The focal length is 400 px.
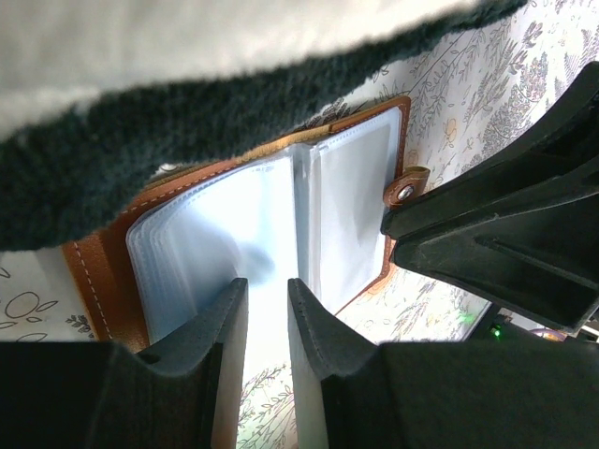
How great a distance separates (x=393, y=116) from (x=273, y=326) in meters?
0.109

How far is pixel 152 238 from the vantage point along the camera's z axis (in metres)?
0.114

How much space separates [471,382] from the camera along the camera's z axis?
0.033m

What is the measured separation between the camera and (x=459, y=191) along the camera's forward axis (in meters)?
0.200

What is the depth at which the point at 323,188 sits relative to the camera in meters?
0.162

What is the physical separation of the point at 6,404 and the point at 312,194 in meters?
0.132

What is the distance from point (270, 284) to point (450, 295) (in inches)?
9.54

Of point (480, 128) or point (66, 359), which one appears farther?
point (480, 128)

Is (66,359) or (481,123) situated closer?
(66,359)

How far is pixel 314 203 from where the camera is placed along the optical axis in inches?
6.29

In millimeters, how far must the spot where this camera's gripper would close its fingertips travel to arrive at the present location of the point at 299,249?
26

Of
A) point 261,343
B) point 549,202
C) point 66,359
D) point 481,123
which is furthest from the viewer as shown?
point 481,123

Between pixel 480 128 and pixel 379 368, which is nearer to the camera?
pixel 379 368

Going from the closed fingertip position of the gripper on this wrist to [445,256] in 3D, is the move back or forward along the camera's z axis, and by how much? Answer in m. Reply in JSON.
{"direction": "forward", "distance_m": 0.030}

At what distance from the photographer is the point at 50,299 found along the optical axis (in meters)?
0.104

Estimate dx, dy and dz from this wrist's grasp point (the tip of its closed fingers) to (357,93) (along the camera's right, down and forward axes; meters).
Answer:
(0.036, -0.075, 0.020)

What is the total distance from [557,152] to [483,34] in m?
0.084

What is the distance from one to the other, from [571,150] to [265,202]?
14.8cm

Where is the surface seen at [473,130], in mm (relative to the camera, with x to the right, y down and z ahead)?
(112, -61, 267)

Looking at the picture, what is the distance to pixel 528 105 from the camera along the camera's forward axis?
328 millimetres

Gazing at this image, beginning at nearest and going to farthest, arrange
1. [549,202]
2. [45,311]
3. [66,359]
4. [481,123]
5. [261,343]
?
[66,359], [45,311], [549,202], [261,343], [481,123]

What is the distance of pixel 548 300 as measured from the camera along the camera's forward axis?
0.587ft

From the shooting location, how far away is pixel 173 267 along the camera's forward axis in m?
0.123

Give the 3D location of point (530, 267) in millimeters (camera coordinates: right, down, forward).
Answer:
(99, 19, 178)

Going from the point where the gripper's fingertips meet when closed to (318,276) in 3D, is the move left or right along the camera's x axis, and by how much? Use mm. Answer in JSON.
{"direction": "right", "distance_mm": 20}

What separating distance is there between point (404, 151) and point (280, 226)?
9.4 centimetres

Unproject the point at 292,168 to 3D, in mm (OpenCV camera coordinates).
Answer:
(-3, -20, 148)
